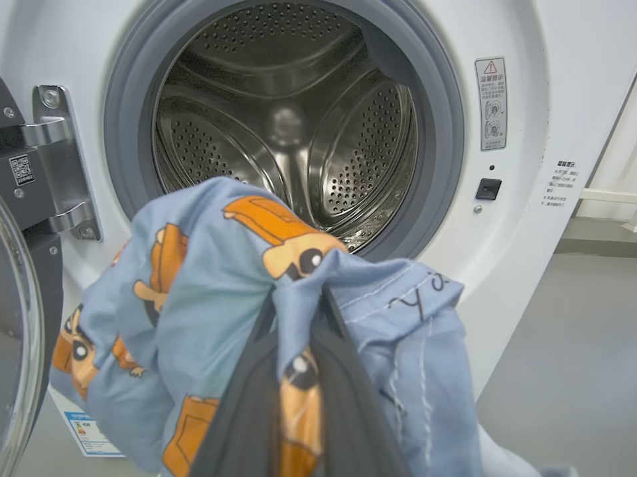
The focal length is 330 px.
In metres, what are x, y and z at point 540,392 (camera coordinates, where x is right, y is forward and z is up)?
(0.455, 0.673, -0.317)

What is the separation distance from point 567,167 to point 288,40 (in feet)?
1.371

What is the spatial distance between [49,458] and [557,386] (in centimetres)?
93.5

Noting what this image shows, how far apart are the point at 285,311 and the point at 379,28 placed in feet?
0.845

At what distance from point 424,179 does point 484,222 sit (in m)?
0.082

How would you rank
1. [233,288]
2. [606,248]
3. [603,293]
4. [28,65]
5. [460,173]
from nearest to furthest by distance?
[233,288] < [28,65] < [460,173] < [603,293] < [606,248]

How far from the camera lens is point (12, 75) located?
0.220m

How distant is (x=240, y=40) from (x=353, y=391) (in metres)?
0.560

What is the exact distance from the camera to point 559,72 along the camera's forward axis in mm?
263

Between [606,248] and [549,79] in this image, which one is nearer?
[549,79]

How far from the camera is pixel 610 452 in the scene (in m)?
0.572

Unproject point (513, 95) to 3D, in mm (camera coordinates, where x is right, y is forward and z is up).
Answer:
(170, 283, 125)

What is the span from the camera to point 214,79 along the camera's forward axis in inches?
20.75

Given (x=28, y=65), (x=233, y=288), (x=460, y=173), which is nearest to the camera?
(x=233, y=288)

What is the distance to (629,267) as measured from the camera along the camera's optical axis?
1213mm

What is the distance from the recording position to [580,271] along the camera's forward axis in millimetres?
1154

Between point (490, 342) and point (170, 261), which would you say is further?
point (490, 342)

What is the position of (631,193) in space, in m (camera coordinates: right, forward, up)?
(1.261, 1.298, 0.183)

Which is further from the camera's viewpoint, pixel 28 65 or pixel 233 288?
pixel 28 65

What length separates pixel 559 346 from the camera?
0.805 m

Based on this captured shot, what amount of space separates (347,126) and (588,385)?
2.455ft

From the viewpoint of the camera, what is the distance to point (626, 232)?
135.8cm

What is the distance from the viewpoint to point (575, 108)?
0.279 meters
